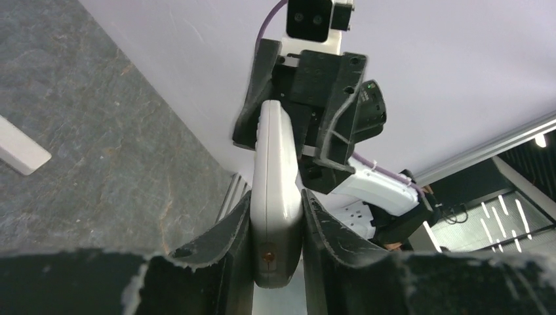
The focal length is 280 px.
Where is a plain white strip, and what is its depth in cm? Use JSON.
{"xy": [23, 154], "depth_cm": 36.0}
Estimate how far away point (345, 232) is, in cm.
8.7
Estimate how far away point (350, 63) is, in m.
0.240
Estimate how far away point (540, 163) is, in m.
2.451
